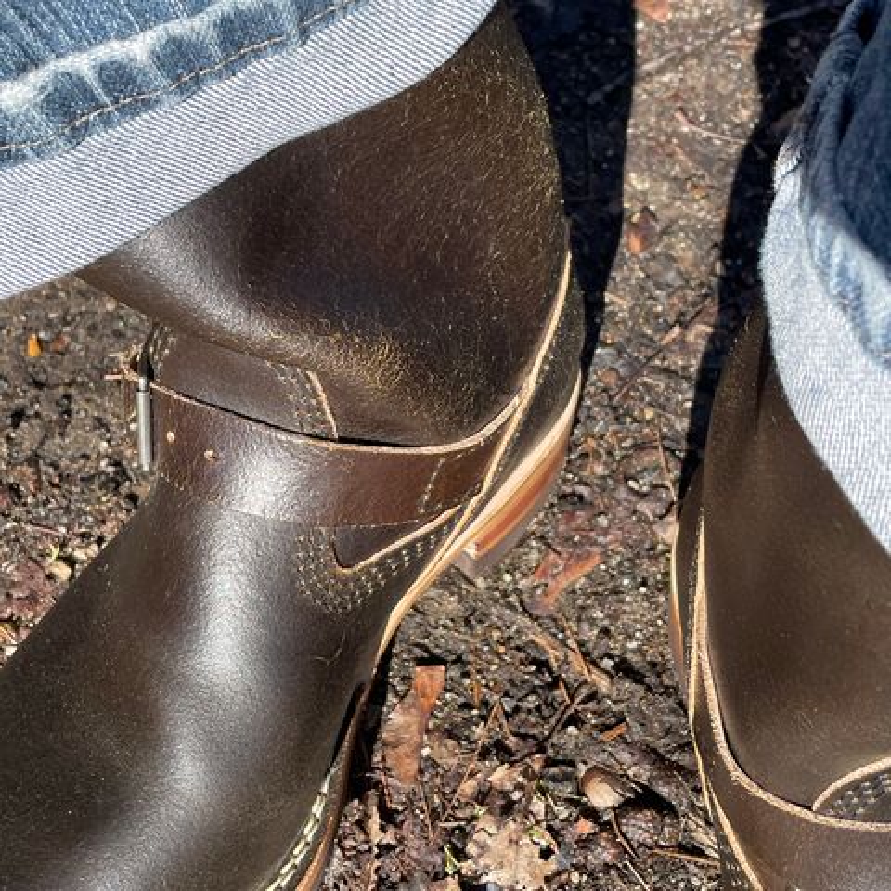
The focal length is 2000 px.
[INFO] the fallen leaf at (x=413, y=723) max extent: 0.046 m
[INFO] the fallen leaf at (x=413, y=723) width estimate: 0.015 m
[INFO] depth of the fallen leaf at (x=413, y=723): 0.785 m
